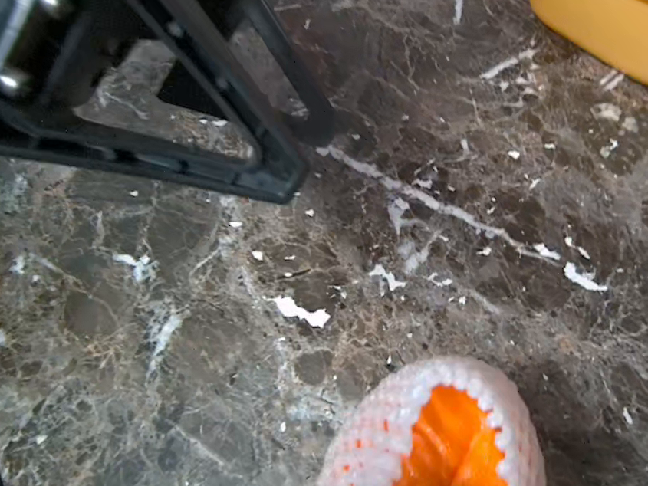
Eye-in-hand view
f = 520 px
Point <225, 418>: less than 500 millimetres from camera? yes
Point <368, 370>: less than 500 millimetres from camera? yes
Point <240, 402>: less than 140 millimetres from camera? no
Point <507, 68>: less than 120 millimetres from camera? no
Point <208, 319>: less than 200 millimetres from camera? no
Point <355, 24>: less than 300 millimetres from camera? no
